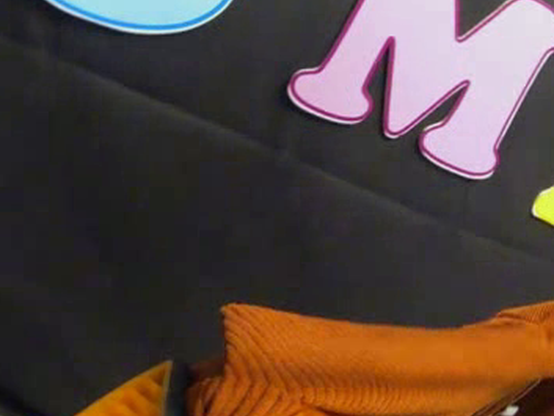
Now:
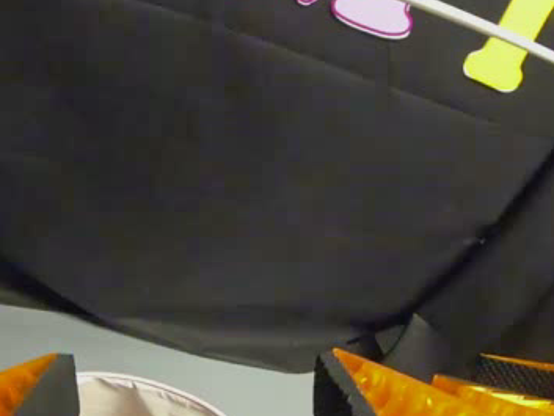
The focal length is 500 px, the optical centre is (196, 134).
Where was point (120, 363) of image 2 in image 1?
out of view
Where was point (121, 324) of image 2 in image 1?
out of view
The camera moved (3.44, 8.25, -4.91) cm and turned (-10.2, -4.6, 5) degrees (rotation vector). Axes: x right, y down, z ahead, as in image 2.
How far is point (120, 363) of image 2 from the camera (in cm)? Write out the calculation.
Same point in image 1: out of view, so can't triangulate
Depth ~ 86.7 cm
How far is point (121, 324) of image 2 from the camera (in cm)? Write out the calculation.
Same point in image 1: out of view, so can't triangulate
Depth ~ 91.9 cm
